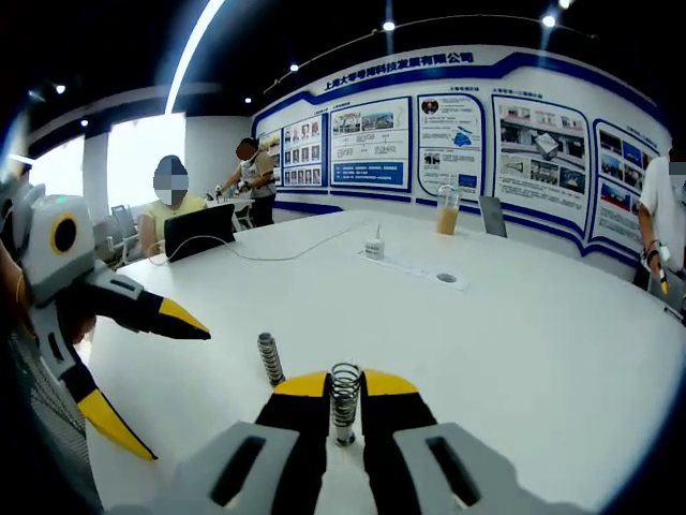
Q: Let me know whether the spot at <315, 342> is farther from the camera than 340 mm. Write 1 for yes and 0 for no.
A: 0
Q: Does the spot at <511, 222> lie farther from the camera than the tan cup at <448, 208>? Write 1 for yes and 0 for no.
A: 1
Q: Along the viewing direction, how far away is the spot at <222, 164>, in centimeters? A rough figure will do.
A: Approximately 383 cm.
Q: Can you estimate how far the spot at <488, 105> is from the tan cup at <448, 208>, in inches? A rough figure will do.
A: It's about 65 in.
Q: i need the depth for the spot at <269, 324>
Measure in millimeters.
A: Looks like 274 mm.
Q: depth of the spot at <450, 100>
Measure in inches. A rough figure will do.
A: 60 in.
